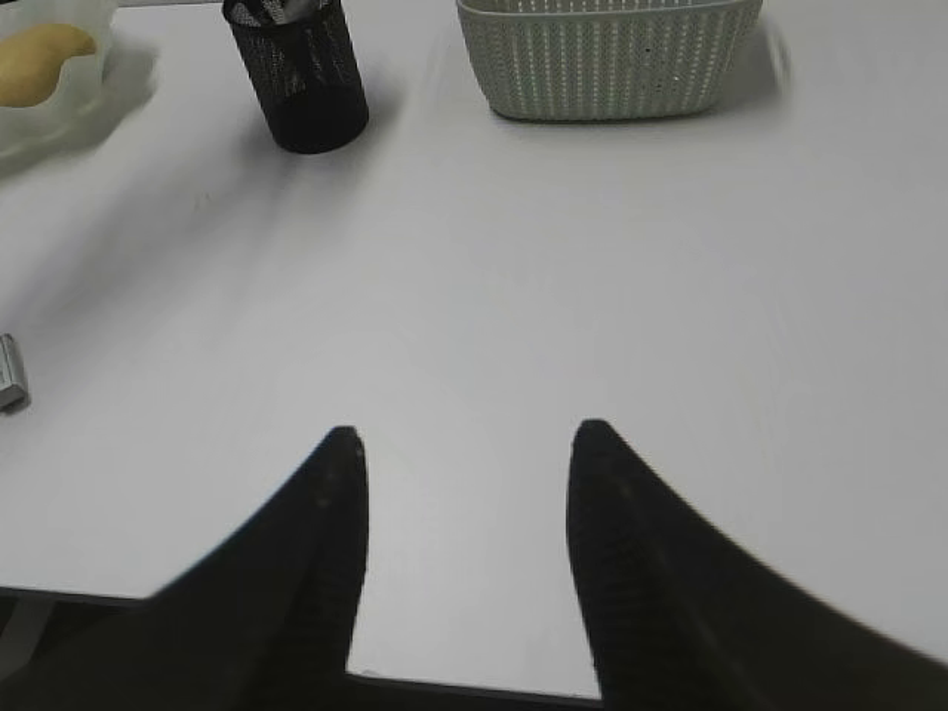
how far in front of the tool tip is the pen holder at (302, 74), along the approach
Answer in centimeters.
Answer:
40.9cm
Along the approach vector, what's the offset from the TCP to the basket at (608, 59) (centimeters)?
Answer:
38.5cm
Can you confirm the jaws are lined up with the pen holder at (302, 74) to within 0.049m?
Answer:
no
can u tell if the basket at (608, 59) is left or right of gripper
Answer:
right
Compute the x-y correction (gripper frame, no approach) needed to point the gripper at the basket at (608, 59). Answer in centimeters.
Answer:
9.4cm to the right, 3.7cm up
